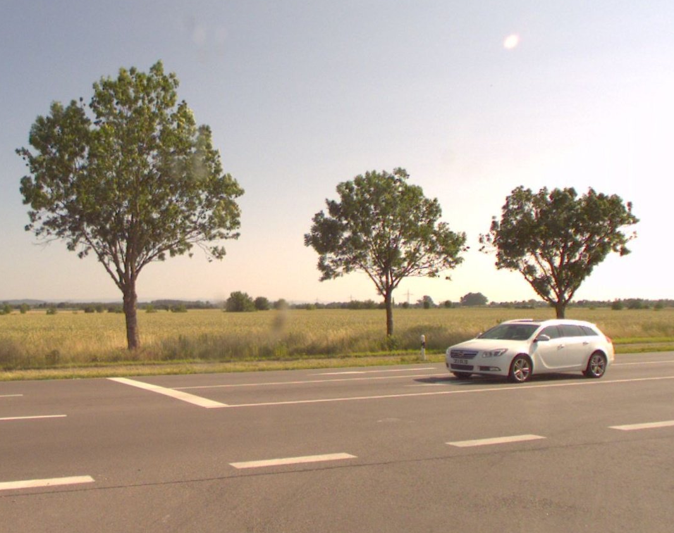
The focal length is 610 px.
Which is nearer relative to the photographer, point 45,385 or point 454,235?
point 45,385

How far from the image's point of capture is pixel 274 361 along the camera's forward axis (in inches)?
982

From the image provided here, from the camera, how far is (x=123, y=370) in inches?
791

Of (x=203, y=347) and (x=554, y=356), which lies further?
(x=203, y=347)

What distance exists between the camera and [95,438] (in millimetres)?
7226

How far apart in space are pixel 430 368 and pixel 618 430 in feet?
37.5

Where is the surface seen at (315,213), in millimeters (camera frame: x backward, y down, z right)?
(-34591, -2862, -1446)

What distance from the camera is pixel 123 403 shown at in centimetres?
1052

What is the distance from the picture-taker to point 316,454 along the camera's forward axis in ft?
23.1

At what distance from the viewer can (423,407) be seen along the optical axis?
1141cm

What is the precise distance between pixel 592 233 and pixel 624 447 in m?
35.7

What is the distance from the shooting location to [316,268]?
35.9 metres

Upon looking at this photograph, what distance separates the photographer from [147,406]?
10423 mm

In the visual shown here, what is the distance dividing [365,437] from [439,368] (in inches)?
513

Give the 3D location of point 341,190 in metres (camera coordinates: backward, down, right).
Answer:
(-33.63, -3.86, -0.12)

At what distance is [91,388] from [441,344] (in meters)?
26.5

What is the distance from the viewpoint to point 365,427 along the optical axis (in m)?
8.98

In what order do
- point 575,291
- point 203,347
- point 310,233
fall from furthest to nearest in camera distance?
point 575,291 > point 310,233 > point 203,347

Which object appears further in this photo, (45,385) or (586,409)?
(45,385)

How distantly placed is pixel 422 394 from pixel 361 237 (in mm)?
19268

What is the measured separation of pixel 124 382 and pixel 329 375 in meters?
5.73

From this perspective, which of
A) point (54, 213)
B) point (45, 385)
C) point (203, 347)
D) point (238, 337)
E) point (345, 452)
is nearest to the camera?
point (345, 452)

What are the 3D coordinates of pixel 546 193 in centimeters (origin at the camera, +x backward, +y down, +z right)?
(-4262, -418, 1169)
